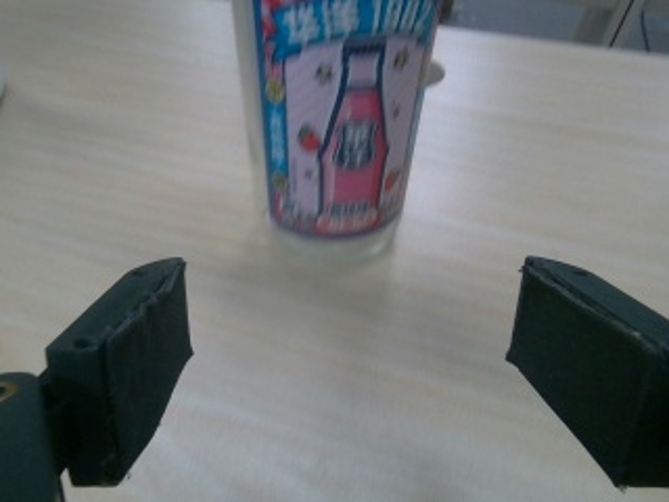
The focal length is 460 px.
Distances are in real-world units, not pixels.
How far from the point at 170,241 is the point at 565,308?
0.163 metres

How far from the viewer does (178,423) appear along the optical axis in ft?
0.473

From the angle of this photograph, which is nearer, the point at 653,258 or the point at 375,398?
the point at 375,398

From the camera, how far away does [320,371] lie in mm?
159

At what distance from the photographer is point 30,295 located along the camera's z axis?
0.574ft

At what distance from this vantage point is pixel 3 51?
1.034 feet

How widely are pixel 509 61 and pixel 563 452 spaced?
0.265 meters

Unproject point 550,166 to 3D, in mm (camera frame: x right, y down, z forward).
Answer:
(111, -44, 241)

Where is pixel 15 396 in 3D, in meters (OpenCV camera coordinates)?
(-0.042, 0.019, 0.057)

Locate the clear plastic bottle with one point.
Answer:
(341, 116)

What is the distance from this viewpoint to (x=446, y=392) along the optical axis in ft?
0.510

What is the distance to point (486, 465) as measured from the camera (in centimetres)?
14.0

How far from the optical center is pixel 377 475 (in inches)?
5.38

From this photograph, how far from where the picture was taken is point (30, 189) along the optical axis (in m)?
0.217

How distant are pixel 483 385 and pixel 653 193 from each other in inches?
5.75

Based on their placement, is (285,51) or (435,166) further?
(435,166)

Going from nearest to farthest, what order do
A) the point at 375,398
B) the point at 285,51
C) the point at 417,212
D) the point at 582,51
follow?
the point at 285,51
the point at 375,398
the point at 417,212
the point at 582,51

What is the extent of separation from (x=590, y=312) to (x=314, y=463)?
97 mm
